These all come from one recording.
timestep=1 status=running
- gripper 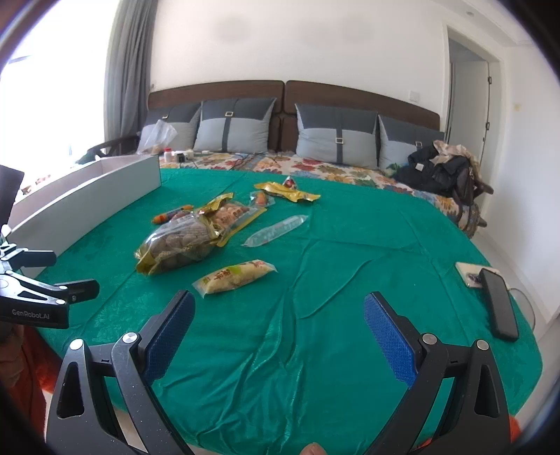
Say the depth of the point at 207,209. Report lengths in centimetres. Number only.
37.5

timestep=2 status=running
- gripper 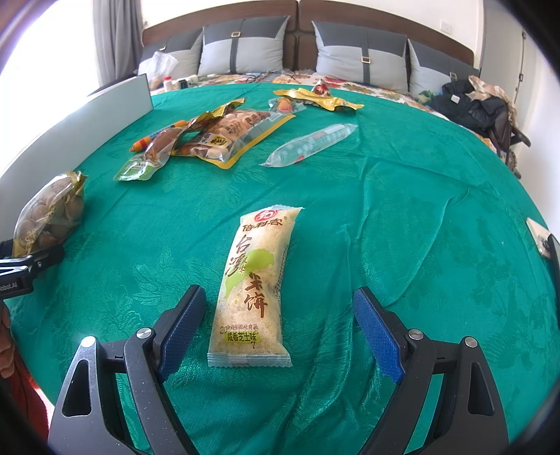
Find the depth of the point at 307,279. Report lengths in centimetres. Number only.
12.3

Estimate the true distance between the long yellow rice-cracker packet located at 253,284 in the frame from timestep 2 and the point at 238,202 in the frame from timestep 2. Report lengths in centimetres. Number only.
8.4

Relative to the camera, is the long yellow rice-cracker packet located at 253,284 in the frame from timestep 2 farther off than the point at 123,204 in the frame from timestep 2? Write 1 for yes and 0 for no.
0

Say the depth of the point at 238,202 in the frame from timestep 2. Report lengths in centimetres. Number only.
16.7

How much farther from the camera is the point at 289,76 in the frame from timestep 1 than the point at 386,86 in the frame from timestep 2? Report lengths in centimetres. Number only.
43.4

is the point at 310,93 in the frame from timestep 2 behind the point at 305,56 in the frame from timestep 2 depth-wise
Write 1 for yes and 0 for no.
0

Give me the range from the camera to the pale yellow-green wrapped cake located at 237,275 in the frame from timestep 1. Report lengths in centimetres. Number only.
25.5

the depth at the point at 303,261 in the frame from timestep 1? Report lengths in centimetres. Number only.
31.4

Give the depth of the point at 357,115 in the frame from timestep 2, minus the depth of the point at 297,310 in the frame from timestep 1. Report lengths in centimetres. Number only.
7.5

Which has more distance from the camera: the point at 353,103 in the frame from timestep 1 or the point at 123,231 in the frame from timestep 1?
point at 353,103 in the frame from timestep 1

